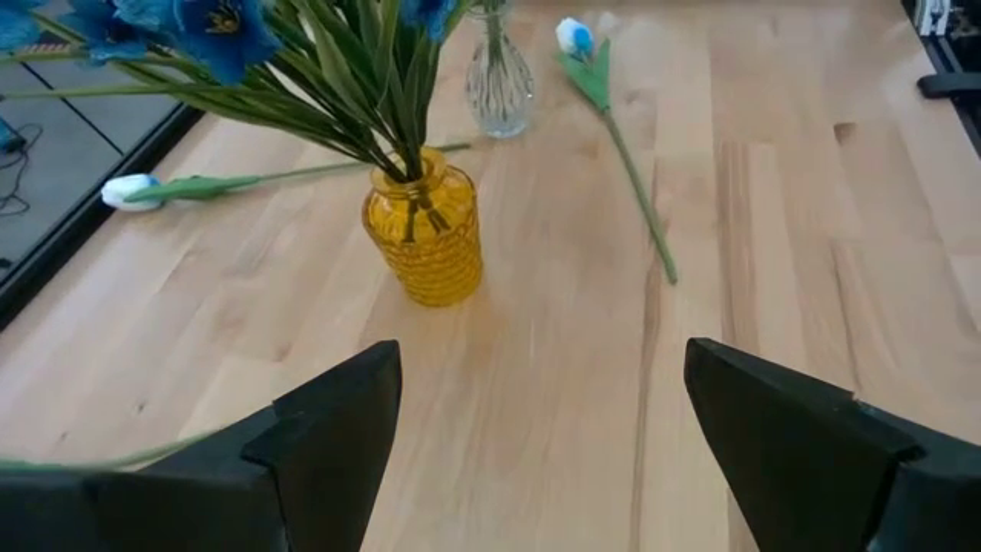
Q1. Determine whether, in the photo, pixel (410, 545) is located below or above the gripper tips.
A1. Pixel (410, 545) appears below the gripper tips in the photo.

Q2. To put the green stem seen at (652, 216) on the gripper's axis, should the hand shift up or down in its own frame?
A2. Go down.

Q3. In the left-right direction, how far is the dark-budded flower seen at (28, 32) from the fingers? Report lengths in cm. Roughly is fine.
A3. About 15 centimetres left, I think.

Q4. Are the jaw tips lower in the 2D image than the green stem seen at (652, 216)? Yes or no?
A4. Yes.

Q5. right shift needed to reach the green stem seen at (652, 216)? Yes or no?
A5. Yes

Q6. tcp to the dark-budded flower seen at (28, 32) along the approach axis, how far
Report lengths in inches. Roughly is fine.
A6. The dark-budded flower seen at (28, 32): 3 inches.

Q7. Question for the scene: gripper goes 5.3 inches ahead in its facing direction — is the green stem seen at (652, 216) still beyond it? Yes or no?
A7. Yes

